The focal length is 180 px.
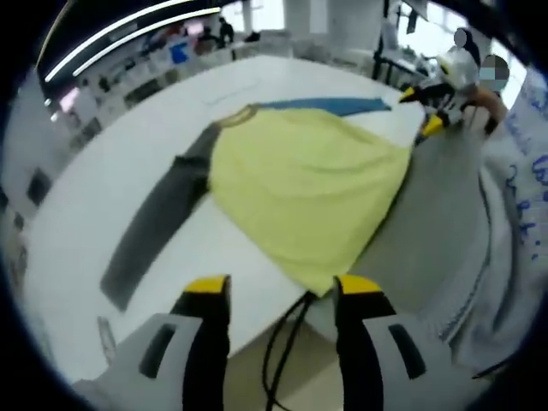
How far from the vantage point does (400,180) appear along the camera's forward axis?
29.7 centimetres

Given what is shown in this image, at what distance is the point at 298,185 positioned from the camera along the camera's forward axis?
0.294 metres

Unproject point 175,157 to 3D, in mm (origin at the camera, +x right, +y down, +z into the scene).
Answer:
(-234, -96, 353)

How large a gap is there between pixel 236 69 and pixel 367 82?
0.689 meters

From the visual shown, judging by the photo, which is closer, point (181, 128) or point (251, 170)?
point (251, 170)

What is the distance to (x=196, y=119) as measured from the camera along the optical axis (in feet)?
1.510

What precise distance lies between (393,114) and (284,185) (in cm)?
47.1

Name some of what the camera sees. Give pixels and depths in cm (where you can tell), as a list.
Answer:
- dark cable (278, 360)
- shirt (300, 188): 28.9 cm
- collar (235, 116): 43.7 cm
- grey sleeve (158, 227): 25.4 cm
- blue sleeve (330, 105): 46.4 cm
- white desk (110, 180)

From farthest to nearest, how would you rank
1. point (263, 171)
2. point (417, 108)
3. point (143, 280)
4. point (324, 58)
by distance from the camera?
point (324, 58), point (417, 108), point (263, 171), point (143, 280)

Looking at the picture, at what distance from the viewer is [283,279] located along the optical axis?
0.211m

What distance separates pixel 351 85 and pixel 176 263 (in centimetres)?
81.2

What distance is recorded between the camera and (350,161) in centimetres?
32.4

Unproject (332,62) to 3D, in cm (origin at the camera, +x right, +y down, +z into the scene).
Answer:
(118.5, -314.0, 314.5)

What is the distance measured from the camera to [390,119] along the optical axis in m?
0.437

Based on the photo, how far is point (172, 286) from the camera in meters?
0.201

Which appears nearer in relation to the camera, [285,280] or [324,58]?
[285,280]

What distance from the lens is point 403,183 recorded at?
11.59 inches

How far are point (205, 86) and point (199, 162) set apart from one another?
0.562 metres
